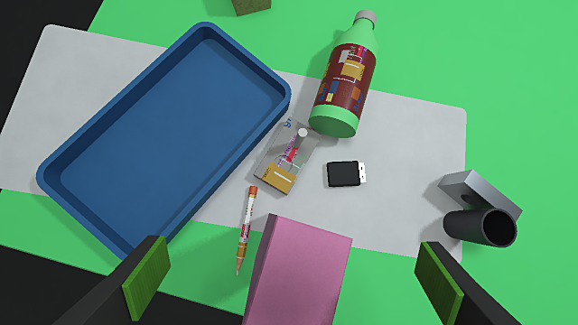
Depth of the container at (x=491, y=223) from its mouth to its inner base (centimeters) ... 6 centimetres
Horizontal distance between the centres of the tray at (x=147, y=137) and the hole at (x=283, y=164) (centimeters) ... 14 centimetres
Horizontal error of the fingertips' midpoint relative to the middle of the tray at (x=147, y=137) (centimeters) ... 17 centimetres
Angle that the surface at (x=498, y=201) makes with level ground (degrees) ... 1 deg
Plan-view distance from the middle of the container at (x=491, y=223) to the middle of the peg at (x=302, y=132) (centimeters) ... 24 centimetres
